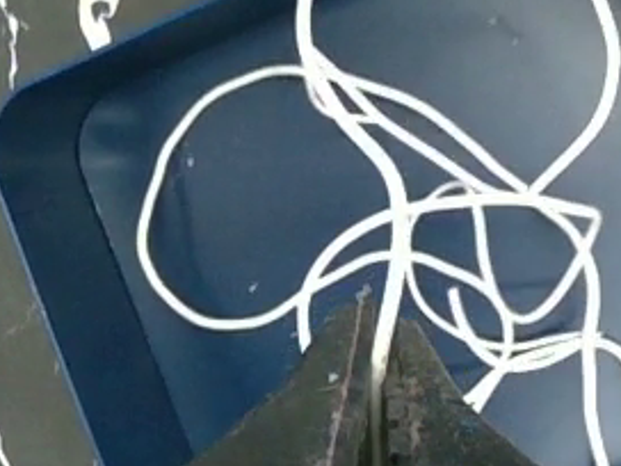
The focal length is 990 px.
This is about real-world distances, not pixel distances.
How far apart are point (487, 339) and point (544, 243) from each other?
0.110 ft

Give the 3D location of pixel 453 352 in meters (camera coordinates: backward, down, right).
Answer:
(-0.297, 0.036, 0.044)

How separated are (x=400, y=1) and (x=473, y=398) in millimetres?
120

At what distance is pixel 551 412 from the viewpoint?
293 mm

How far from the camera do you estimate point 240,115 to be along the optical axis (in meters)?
0.307

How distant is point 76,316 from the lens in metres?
0.279

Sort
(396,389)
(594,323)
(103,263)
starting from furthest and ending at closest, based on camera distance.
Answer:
(103,263) > (594,323) > (396,389)

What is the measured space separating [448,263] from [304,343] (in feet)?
0.169

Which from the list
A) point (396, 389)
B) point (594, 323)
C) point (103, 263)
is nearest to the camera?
point (396, 389)

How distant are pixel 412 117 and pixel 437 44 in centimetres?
2.3

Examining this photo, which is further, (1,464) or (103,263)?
(1,464)

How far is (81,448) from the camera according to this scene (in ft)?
1.088

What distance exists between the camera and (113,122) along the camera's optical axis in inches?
12.44

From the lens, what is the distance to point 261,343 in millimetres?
312

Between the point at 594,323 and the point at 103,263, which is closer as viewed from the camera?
the point at 594,323

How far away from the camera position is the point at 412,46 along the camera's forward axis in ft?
0.961

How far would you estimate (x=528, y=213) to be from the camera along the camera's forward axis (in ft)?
0.949

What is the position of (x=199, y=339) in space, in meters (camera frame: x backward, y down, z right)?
(-0.316, 0.033, -0.034)

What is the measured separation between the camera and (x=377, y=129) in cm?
29.7

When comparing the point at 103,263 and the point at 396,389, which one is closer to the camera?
the point at 396,389

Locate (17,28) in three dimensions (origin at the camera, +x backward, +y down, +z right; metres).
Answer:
(-0.325, -0.066, -0.094)

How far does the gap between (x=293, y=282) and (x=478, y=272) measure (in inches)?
2.24
